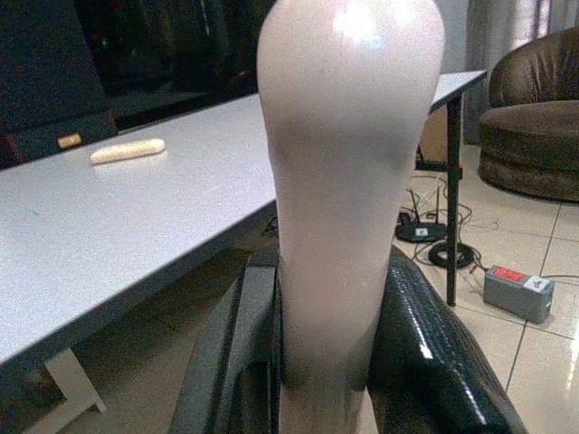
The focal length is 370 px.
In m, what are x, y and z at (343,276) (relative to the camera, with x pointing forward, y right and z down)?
(0.061, 0.008, 0.010)

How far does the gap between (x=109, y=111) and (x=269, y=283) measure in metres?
0.96

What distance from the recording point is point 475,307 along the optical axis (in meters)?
1.04

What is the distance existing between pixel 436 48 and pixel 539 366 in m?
1.02

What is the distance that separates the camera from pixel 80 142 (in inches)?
33.12

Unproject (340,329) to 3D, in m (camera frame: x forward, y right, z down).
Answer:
(0.066, 0.008, 0.020)

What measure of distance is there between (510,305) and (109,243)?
102.8cm

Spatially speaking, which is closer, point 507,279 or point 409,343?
point 409,343

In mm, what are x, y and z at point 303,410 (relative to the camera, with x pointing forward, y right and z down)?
(79, 2, 42)

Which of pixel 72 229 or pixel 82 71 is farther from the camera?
pixel 82 71

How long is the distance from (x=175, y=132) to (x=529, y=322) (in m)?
0.99

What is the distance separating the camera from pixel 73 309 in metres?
0.24

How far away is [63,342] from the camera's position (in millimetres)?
232

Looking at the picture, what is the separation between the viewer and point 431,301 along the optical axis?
0.07m

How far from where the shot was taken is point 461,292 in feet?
3.62

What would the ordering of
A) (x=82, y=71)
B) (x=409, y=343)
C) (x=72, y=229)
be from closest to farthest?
(x=409, y=343) < (x=72, y=229) < (x=82, y=71)

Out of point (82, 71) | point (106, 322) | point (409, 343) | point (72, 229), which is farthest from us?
point (82, 71)

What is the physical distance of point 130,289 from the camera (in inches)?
10.28

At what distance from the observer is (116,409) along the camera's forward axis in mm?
911

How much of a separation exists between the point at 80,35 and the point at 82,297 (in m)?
0.80

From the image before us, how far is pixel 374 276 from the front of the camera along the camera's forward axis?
63 millimetres

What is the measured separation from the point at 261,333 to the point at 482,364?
0.117ft
